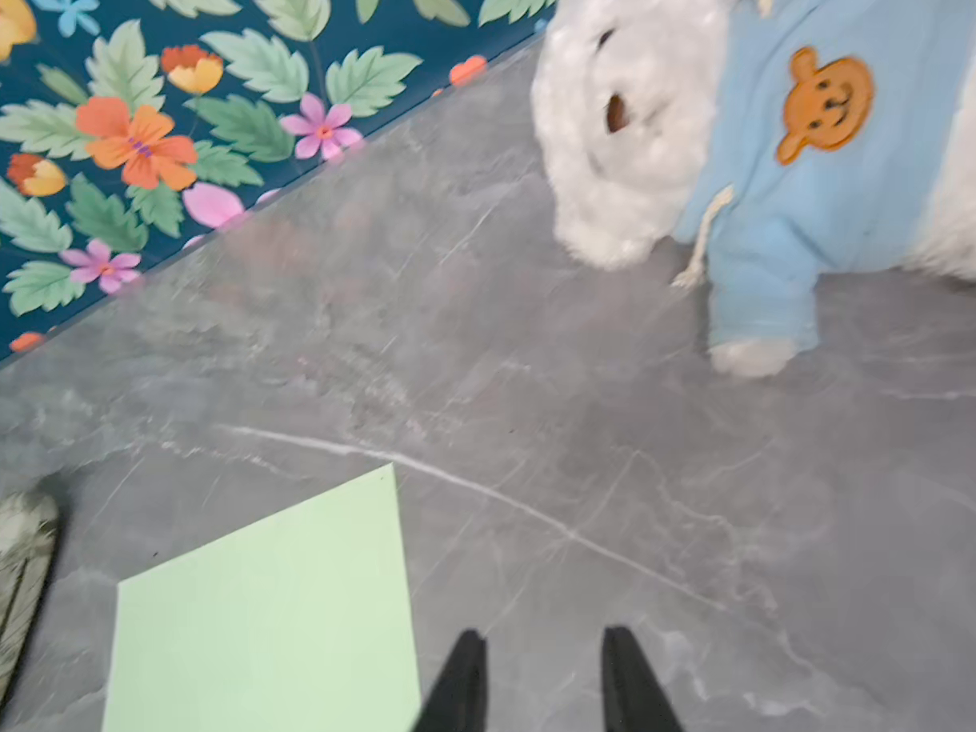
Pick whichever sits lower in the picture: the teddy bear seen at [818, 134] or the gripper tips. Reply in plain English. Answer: The gripper tips are lower in the picture.
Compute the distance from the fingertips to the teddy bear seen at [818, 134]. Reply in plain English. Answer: The teddy bear seen at [818, 134] lies roughly 20.7 cm from the fingertips.
